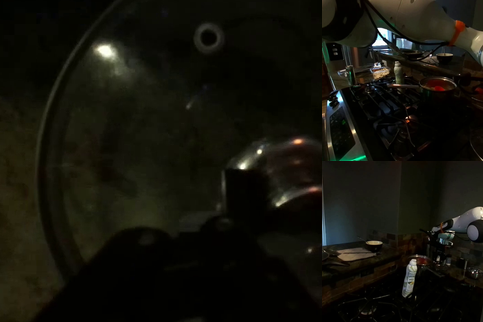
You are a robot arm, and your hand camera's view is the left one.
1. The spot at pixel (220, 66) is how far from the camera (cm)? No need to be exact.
20 cm.
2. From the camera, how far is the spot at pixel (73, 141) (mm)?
214 mm.
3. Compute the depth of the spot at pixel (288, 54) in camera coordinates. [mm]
195 mm.
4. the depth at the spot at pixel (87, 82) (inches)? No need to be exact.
8 in.
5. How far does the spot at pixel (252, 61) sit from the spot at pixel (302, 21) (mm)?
25 mm.
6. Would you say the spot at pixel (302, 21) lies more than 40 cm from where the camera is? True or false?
False.
